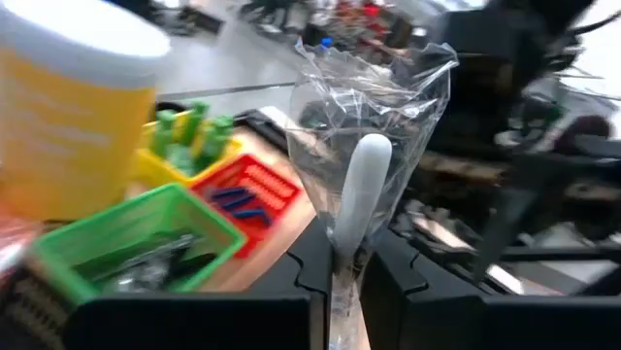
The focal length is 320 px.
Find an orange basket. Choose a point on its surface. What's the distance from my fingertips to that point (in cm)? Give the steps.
Where the fingertips would meet: pixel (341, 232), depth ≈ 11.0 cm
Orange basket: pixel (245, 173), depth ≈ 50.7 cm
Forward = object depth − fingertip depth = 50.7 − 11.0 = 39.7 cm
Right of the fingertips ≈ -11.9 cm
Down from the fingertips ≈ -2.6 cm
Straight-line distance = √(forward² + right² + down²) = √(39.7² + (-11.9)² + (-2.6)²) = 41.5 cm
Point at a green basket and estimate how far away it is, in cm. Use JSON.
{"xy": [104, 236], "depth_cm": 30.4}
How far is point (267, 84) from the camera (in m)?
3.85
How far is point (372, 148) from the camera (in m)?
0.07
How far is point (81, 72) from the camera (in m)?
0.21
